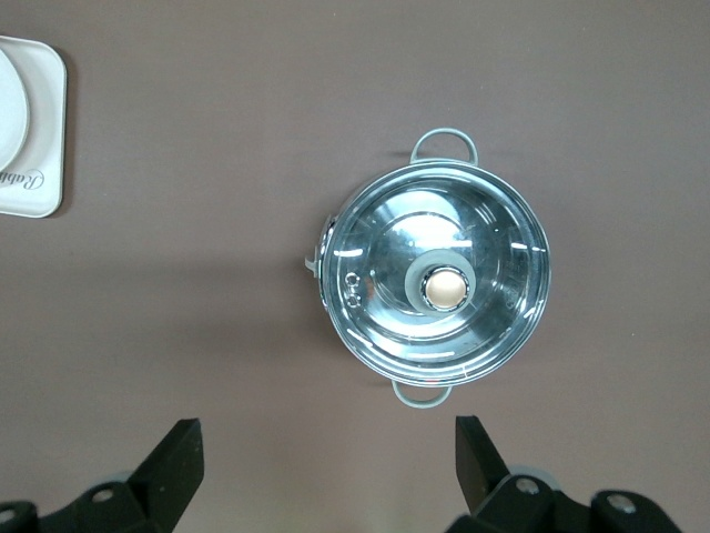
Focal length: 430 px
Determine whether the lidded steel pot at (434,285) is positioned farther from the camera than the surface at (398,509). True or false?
False
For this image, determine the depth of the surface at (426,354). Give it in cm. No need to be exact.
51
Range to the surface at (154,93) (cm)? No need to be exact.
55
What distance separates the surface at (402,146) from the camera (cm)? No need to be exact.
56
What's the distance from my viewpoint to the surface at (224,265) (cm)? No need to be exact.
58
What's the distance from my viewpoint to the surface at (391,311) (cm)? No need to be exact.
53
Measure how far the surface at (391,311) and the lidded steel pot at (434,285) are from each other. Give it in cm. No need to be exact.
14
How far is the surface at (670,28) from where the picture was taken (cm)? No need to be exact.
53
